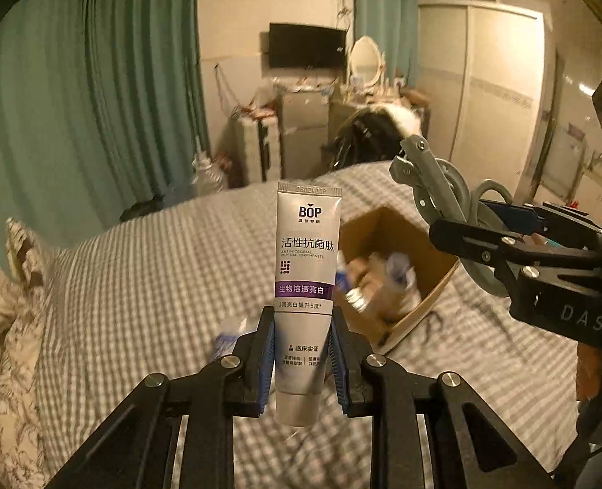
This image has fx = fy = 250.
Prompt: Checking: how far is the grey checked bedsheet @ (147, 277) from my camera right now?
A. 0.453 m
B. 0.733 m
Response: A

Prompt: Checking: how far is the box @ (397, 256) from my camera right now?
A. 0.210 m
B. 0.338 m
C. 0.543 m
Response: B

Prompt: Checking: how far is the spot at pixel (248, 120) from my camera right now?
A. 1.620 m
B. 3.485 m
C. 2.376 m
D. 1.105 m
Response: A

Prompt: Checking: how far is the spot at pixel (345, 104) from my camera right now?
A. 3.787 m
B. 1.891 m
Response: B

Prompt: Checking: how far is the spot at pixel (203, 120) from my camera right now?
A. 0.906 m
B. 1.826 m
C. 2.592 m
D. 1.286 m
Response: B

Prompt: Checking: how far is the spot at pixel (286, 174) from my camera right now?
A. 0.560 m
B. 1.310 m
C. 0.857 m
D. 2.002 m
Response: D

